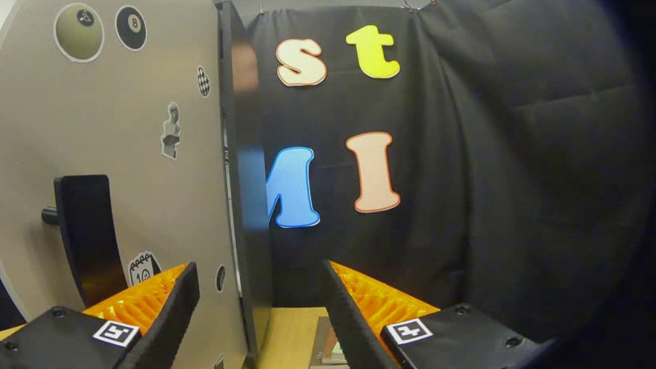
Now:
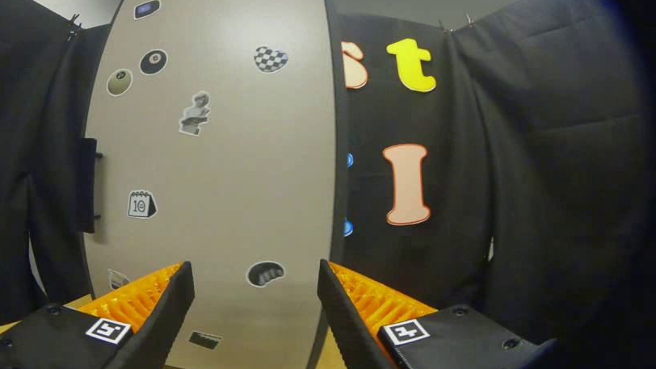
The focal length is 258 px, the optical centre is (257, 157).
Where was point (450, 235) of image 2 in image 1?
[425, 222]
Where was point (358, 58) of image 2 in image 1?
[315, 54]
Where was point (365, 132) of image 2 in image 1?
[327, 125]
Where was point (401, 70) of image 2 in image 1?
[362, 59]
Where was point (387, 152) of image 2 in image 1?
[350, 142]
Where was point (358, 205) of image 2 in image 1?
[323, 195]
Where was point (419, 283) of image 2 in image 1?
[397, 273]
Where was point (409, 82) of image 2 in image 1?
[370, 70]
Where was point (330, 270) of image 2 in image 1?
on the gripper
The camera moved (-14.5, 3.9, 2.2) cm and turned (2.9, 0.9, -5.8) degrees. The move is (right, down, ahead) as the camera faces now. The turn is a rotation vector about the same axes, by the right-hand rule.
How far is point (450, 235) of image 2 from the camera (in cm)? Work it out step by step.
In image 1: (425, 222)
Lens distortion: too large to triangulate
Estimated depth ≈ 66.0 cm
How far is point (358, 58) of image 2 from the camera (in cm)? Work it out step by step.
In image 1: (315, 54)
Lens distortion: too large to triangulate
Estimated depth ≈ 88.3 cm
